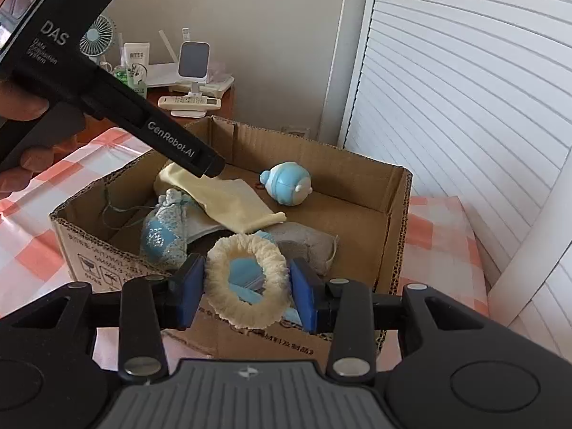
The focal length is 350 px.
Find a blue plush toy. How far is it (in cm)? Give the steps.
Position in the image: (287, 183)
Opposite edges: (276, 165), (301, 202)
Apparent size = sqrt((301 - 276)**2 + (202 - 165)**2) = 45 px
Physical size ~ 4.6 cm
Depth = focal length * physical size / apparent size = 350 * 4.6 / 45 = 35.8 cm
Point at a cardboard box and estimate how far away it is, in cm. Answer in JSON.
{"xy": [358, 200], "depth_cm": 39.2}
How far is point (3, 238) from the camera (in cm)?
30.6
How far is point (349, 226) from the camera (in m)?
0.361
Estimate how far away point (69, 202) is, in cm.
25.3
